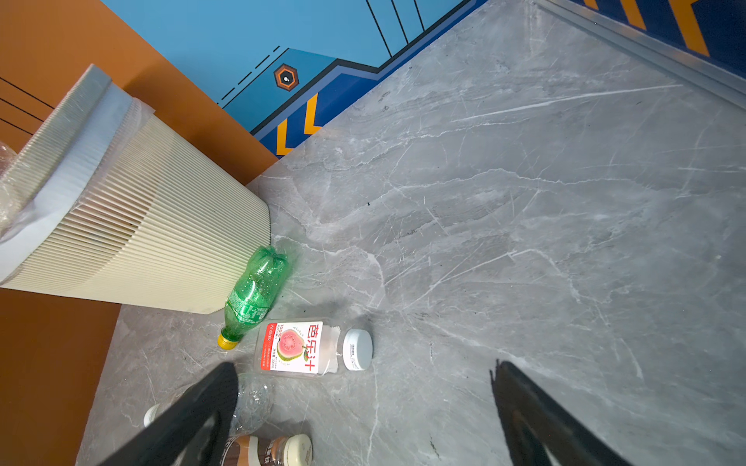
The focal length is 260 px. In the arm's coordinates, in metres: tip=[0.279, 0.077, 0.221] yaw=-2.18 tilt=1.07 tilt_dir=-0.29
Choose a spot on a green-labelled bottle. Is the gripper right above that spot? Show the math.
Green-labelled bottle: at (257, 287)
Going straight down, the gripper lands at: (472, 380)
Error right in the picture ≈ -0.269 m
Error up in the picture ≈ 0.116 m
Picture right, in the arm's axes = (cos(yaw), sin(yaw)) = (cos(-2.18), sin(-2.18)) = (-0.572, -0.820)
Picture up, in the arm's axes = (-sin(yaw), cos(yaw)) = (0.820, -0.572)
Move = error right × picture right + error up × picture up = -0.269 × (-0.572, -0.820) + 0.116 × (0.820, -0.572) = (0.249, 0.154) m
New position = tip + move = (0.279, 0.077) + (0.249, 0.154) = (0.528, 0.231) m
Distance to move = √(0.249² + 0.154²) = 0.293 m
Lined up (within 0.02 m)? 0.293 ≥ 0.02, so no
